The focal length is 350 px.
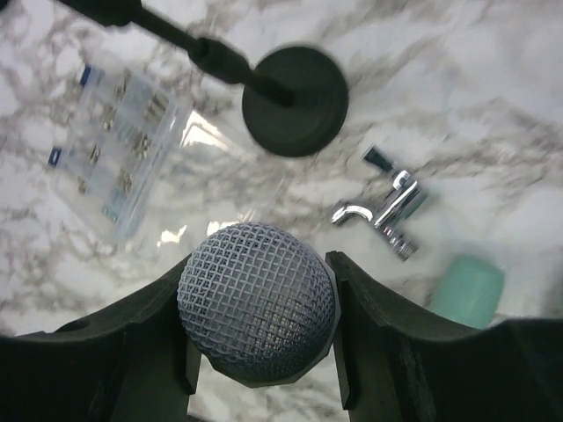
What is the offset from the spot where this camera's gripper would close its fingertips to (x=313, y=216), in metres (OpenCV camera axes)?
(0.036, -0.016, 0.197)

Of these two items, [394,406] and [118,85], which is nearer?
[394,406]

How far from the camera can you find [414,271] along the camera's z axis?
30.9cm

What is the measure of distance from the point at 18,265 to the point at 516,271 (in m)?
0.695

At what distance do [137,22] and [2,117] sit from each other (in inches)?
22.01

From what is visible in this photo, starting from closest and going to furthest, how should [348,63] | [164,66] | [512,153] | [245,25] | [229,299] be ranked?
[229,299] → [512,153] → [348,63] → [245,25] → [164,66]

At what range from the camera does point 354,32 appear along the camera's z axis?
1.041 feet

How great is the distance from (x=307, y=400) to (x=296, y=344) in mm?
317

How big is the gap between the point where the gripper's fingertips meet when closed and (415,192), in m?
0.176

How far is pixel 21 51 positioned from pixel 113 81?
0.730 feet

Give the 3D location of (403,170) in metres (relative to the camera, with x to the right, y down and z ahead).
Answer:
(0.100, -0.036, 0.287)

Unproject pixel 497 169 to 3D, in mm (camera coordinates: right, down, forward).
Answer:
(173, -35, 277)

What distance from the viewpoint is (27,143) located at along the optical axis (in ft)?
1.753

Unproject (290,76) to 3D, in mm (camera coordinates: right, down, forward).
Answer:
(7, -130, 329)

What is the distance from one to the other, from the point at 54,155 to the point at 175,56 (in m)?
0.209

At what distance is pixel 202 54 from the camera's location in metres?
0.209

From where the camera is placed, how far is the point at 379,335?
0.071 m

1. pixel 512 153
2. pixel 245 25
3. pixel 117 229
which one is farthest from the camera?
pixel 117 229

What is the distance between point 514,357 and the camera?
0.035 m

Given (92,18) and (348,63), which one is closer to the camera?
(92,18)

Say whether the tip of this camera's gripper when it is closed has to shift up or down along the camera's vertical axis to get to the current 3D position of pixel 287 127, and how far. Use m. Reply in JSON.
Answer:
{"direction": "up", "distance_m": 0.103}

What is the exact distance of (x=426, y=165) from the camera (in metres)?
0.300

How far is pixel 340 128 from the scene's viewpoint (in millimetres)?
328

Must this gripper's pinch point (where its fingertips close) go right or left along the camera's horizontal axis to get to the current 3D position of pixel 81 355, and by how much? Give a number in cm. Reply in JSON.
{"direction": "left", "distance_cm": 2.6}

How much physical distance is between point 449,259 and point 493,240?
1.50 inches

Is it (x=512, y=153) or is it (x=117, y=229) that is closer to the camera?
(x=512, y=153)

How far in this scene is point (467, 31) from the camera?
0.279 m
